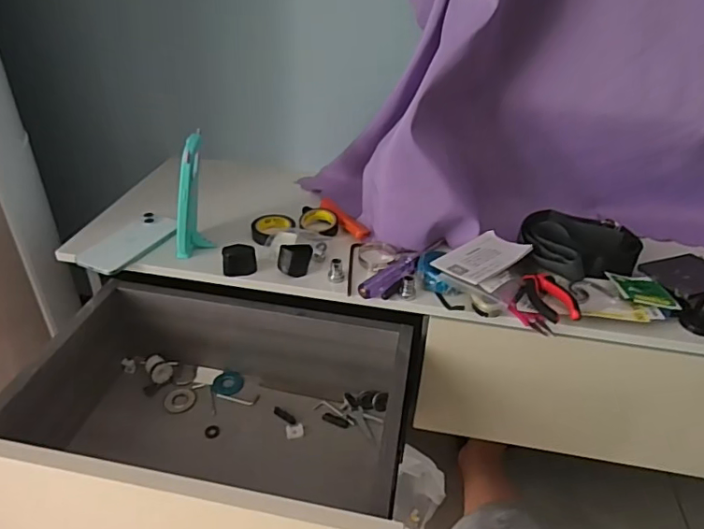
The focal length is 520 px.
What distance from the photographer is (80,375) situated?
27.09 inches

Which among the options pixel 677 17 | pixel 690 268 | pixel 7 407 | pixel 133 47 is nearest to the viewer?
pixel 7 407

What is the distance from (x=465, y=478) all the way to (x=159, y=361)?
1.827 feet

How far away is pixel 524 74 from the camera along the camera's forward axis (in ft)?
2.294

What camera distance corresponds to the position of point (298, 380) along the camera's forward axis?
0.795 meters

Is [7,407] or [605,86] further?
[605,86]

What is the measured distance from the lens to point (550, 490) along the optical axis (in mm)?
903

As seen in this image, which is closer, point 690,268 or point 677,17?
point 677,17

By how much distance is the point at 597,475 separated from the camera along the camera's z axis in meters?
0.941

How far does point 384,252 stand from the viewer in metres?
0.746

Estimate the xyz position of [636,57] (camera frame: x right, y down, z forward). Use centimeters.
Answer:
(36.5, -26.6, 66.9)

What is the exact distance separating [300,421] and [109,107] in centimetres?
66.6

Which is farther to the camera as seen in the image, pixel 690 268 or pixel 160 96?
pixel 160 96

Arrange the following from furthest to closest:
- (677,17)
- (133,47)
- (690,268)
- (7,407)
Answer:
(133,47), (690,268), (677,17), (7,407)

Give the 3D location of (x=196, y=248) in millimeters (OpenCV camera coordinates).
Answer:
(-217, -23, 727)

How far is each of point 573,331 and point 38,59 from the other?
36.83 inches

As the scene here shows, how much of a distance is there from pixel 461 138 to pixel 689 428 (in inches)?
20.71

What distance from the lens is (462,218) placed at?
2.360 feet

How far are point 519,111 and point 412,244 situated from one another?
240 millimetres

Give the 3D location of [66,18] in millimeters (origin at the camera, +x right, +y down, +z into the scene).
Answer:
(-478, -413, 874)

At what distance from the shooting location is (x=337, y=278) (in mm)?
690

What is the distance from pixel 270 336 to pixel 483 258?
327 mm

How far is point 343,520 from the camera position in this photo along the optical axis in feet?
1.474
